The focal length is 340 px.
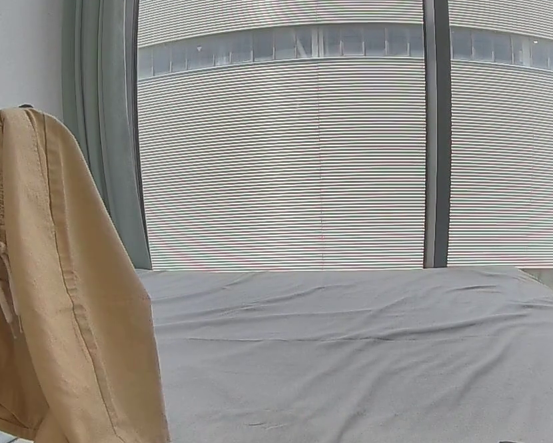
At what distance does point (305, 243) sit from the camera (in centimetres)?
161.6

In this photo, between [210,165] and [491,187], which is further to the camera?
[210,165]

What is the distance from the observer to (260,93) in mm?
1585

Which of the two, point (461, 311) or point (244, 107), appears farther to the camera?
point (244, 107)

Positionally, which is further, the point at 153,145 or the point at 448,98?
the point at 153,145

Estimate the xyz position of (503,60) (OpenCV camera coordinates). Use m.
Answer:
(0.967, -0.754, 1.275)

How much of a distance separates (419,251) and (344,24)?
1.117m

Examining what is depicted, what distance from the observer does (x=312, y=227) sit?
1.605 m

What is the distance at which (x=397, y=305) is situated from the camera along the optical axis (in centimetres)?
98.0

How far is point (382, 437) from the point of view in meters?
0.438

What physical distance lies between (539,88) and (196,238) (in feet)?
5.773

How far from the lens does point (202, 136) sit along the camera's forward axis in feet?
5.417

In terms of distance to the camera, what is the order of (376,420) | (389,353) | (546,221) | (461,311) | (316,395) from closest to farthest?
(376,420)
(316,395)
(389,353)
(461,311)
(546,221)

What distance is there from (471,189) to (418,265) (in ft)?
1.444

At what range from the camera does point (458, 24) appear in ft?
4.283

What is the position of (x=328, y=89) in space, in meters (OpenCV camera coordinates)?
(0.220, -0.602, 1.533)

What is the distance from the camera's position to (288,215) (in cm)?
161.8

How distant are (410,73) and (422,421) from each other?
1.468 metres

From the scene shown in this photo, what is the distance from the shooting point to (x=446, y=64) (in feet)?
4.264

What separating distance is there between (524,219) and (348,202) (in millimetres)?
822

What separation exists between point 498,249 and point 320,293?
0.879 metres

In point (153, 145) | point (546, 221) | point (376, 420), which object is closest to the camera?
point (376, 420)

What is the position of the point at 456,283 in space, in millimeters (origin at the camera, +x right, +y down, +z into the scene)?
(657, 216, 1142)
